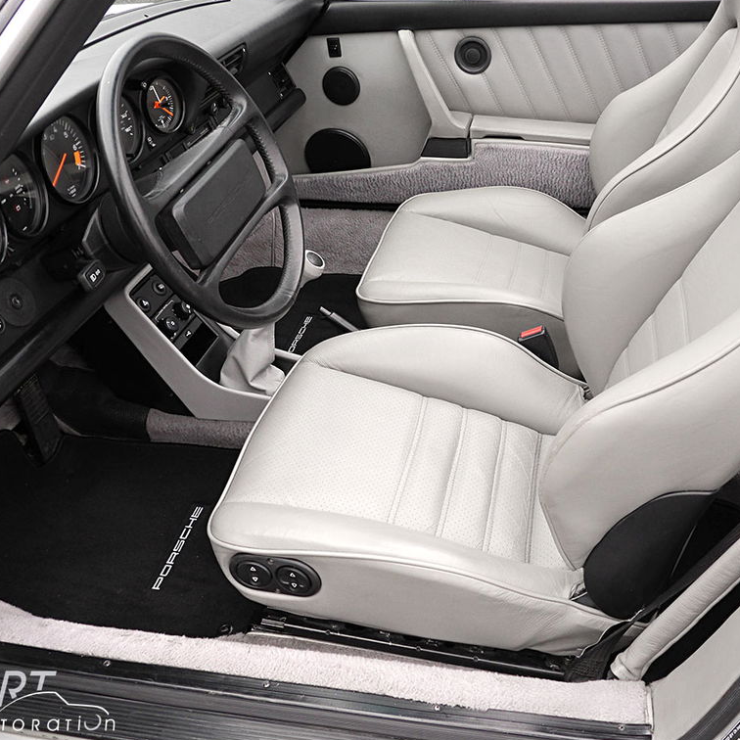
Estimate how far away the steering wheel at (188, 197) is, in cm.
108.1
